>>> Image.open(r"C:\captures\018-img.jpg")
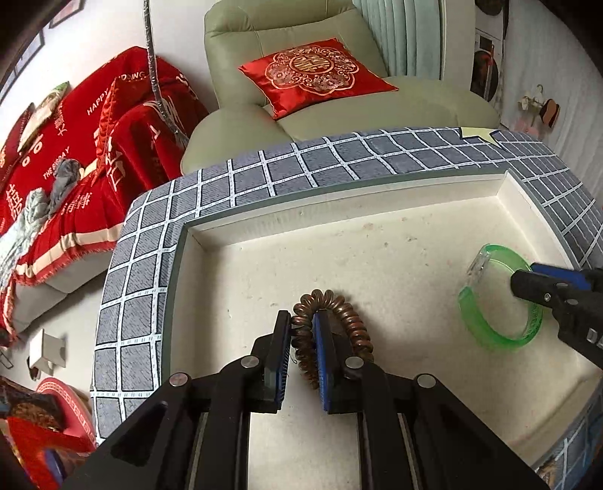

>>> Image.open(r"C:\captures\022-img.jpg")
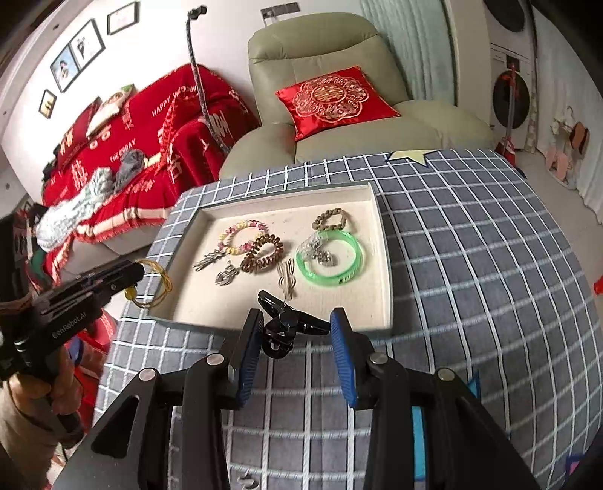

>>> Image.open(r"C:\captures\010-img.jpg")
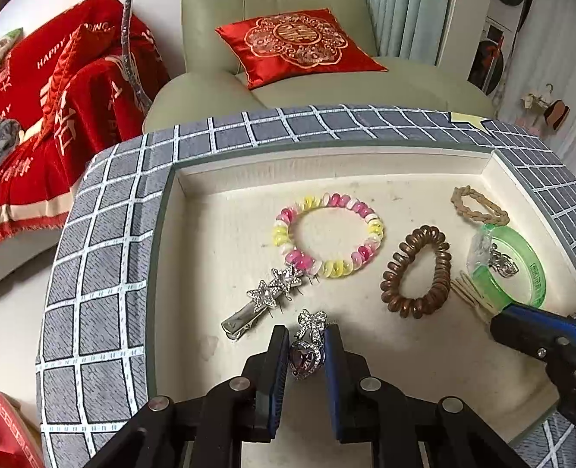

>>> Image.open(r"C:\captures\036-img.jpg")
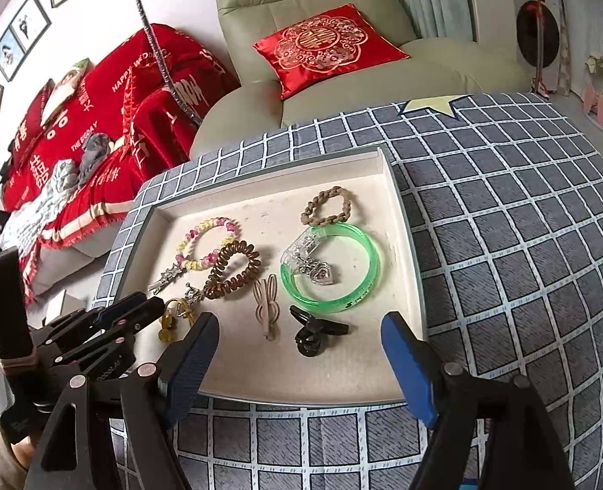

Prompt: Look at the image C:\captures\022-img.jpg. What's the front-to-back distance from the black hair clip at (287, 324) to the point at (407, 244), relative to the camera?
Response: approx. 5.6 inches

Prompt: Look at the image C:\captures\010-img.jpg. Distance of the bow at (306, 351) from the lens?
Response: approx. 4.6 inches

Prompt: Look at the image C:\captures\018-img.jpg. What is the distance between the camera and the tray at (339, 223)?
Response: approx. 6.7 inches

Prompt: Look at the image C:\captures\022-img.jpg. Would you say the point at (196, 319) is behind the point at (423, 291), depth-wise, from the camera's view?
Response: yes

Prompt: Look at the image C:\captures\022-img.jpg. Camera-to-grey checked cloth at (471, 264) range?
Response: approx. 8.4 inches

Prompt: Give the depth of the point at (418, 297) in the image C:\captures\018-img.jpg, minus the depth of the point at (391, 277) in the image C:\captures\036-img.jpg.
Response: -2.3 inches

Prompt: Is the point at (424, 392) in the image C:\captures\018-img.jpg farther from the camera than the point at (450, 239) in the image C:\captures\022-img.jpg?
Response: no

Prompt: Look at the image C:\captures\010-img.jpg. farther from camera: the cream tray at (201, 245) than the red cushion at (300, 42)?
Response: no

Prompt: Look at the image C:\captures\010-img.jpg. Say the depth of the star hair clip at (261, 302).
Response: approx. 5.2 inches

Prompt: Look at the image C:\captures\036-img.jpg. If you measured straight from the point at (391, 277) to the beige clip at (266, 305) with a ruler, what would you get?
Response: approx. 3.9 inches

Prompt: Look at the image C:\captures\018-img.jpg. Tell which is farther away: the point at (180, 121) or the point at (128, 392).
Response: the point at (180, 121)

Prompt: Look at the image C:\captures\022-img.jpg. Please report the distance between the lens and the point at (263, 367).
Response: approx. 8.4 inches

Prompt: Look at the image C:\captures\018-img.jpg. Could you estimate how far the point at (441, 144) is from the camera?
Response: approx. 9.1 inches

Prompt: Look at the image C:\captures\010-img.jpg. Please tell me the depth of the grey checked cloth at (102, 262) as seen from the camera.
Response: approx. 6.2 inches

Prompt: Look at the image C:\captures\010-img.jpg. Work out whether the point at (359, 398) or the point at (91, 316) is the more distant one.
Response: the point at (91, 316)

